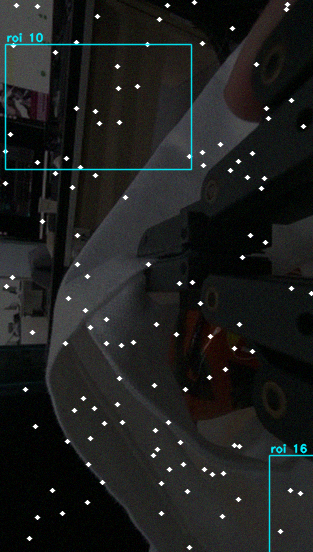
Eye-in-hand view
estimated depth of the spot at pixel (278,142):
0.05m
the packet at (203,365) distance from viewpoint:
0.19m
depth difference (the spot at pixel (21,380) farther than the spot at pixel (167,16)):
0.22m
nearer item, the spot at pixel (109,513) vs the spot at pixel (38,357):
the spot at pixel (109,513)
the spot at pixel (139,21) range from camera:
1.43m
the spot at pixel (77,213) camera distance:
1.51m
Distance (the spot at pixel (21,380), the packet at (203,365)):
1.71m
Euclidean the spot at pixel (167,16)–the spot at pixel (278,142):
1.80m
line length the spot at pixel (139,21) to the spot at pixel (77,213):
0.92m
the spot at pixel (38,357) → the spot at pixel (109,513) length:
0.98m
